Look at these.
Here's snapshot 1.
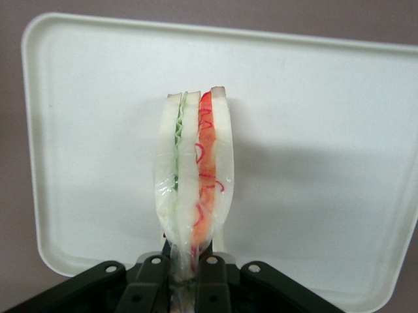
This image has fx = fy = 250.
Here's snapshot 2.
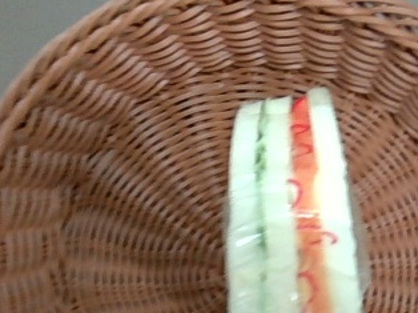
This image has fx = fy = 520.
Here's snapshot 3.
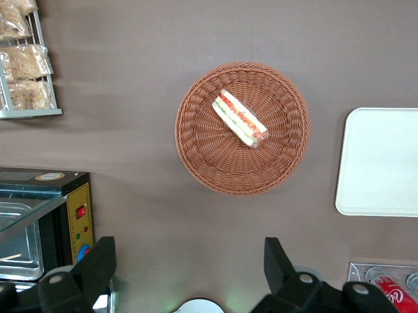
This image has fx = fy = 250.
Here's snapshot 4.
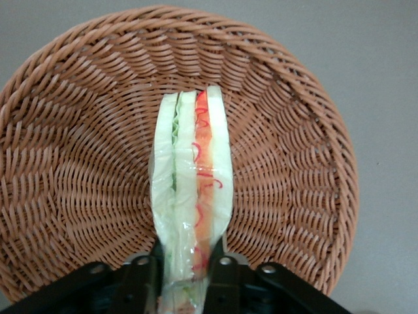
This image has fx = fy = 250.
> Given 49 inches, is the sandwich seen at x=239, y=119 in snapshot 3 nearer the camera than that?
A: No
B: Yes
B: Yes
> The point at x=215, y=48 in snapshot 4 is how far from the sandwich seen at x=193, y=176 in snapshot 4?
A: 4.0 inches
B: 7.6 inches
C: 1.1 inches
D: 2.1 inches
A: 4.0 inches
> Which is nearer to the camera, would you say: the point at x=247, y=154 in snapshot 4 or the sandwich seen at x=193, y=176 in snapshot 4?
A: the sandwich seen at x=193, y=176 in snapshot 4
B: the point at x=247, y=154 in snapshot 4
A: the sandwich seen at x=193, y=176 in snapshot 4
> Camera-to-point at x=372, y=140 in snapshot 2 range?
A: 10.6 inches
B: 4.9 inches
A: 10.6 inches
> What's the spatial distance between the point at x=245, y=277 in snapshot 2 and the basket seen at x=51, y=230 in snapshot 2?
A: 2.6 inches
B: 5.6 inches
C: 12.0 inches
B: 5.6 inches
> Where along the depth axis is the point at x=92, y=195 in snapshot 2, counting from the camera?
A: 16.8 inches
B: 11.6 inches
B: 11.6 inches
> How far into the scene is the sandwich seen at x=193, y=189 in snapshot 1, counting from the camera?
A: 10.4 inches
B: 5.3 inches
B: 5.3 inches
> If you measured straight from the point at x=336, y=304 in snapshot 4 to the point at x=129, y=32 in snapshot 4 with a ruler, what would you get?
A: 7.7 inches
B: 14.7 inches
A: 7.7 inches
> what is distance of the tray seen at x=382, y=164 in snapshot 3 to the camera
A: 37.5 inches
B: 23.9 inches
B: 23.9 inches
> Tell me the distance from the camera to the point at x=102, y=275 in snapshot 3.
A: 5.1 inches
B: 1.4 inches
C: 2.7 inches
A: 5.1 inches
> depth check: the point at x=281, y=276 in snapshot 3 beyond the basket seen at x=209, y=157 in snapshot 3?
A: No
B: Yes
A: No
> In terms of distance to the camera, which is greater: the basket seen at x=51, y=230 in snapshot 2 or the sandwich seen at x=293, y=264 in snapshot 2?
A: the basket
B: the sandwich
A: the basket
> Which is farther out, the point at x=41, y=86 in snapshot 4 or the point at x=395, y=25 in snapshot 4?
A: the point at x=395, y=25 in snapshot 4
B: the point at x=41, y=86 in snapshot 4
A: the point at x=395, y=25 in snapshot 4
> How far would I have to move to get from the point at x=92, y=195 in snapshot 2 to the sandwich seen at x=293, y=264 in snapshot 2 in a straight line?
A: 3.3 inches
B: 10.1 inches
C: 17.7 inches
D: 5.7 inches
D: 5.7 inches
